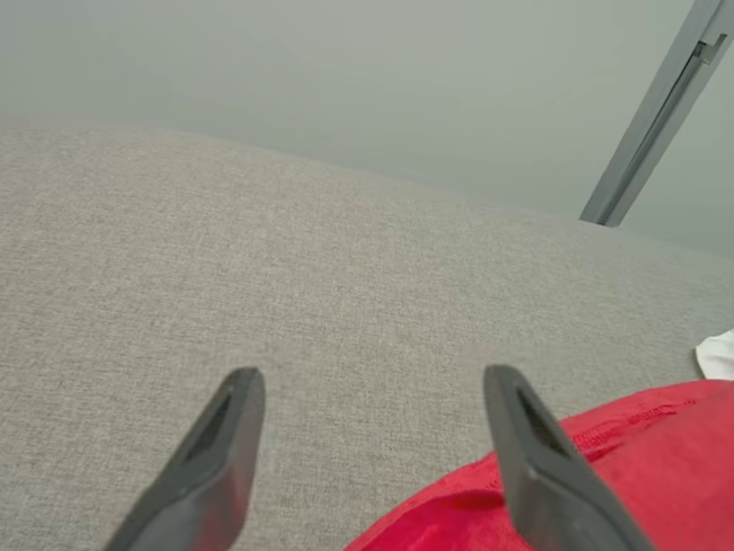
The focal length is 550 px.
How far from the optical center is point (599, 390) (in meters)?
0.263

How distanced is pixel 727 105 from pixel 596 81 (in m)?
0.179

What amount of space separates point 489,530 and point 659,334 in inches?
8.08

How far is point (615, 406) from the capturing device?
0.243 m

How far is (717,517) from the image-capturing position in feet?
0.585

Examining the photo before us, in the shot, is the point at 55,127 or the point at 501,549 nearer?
the point at 501,549

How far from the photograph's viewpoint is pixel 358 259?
0.318 meters

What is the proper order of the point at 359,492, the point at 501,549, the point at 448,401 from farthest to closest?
1. the point at 448,401
2. the point at 359,492
3. the point at 501,549

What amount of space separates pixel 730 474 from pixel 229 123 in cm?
65.7

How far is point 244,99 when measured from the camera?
0.696 metres

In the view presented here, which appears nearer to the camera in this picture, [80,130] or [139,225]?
[139,225]

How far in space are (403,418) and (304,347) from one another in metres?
0.056

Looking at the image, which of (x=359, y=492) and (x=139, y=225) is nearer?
(x=359, y=492)

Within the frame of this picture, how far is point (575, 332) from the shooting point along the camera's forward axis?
29.9 centimetres

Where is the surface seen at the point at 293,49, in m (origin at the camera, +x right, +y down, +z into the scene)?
(-0.082, -0.255, 0.663)

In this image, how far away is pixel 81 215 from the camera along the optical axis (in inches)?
11.97

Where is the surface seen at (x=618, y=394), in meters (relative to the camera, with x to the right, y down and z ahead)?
(0.125, 0.059, 0.263)

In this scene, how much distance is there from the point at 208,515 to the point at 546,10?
0.683m

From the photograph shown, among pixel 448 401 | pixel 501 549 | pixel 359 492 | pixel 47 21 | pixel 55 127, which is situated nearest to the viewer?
pixel 501 549

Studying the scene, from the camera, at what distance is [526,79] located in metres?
0.672

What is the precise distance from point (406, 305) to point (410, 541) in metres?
0.141

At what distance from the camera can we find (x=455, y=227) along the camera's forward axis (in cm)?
38.8

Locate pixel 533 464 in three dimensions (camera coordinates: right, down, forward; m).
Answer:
(0.024, 0.027, 0.075)
